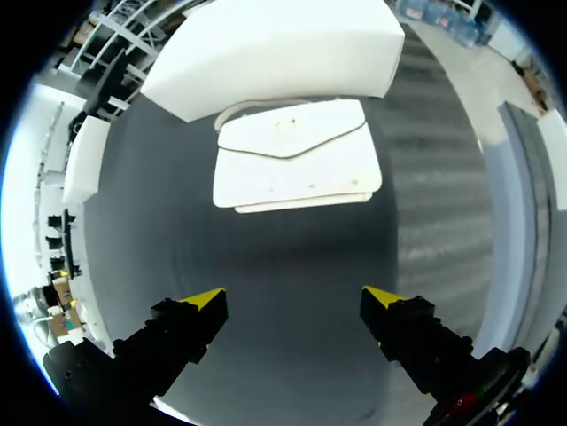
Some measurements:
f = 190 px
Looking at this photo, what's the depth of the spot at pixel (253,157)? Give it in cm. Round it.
21 centimetres
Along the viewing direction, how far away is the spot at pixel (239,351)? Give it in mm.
279 millimetres
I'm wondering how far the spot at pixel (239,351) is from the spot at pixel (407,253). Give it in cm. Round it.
33 centimetres
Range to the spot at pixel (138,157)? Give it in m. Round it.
0.35 metres
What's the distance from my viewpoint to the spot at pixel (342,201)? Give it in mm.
242 millimetres
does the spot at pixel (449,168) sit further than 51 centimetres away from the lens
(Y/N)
N
